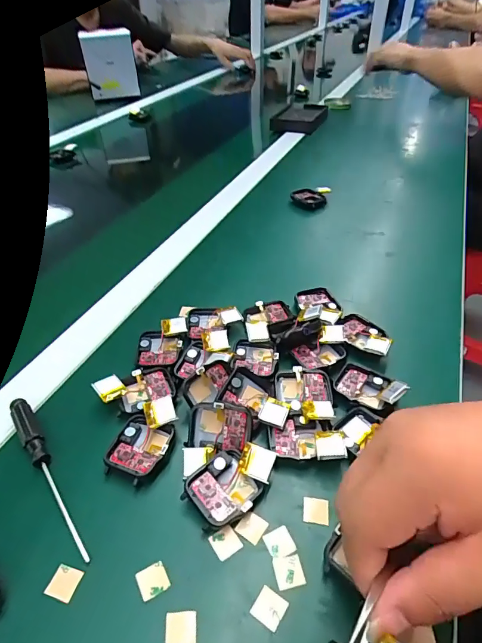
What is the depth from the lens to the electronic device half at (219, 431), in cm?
28.0
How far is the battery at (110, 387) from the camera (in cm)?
30.7
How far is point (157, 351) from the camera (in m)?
0.34
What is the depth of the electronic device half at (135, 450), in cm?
27.8
